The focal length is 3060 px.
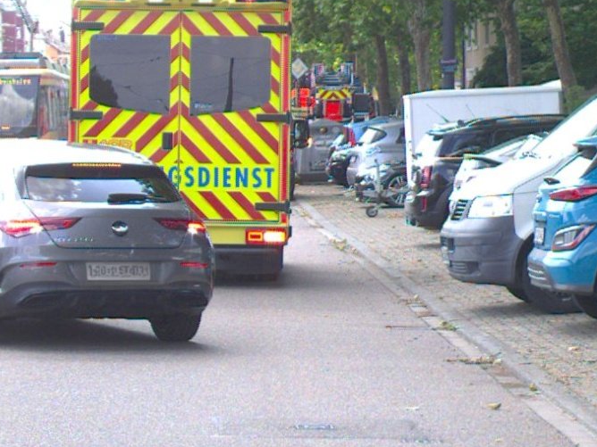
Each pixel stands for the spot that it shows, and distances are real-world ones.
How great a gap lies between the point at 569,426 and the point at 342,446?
1770 millimetres

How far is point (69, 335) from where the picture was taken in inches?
891

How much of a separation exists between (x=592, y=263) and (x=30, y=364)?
487 cm

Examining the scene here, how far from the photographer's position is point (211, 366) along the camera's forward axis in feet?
66.1

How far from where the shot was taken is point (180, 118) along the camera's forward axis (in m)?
29.8

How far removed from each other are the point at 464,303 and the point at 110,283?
21.3 ft

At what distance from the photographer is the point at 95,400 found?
683 inches

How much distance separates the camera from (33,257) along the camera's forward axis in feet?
69.4

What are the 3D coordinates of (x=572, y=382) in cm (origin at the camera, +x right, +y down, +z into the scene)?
(169, 98, 1895)

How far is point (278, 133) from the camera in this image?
29739mm

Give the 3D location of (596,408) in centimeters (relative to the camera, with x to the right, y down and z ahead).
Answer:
(167, 103, 1718)

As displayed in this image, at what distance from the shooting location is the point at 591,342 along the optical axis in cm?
2221

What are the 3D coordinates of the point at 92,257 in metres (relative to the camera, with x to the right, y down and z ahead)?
(-1.42, 0.23, 21.15)

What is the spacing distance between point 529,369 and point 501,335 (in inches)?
113

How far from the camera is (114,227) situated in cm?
2120

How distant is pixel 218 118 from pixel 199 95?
30 cm

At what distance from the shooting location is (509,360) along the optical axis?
2102cm
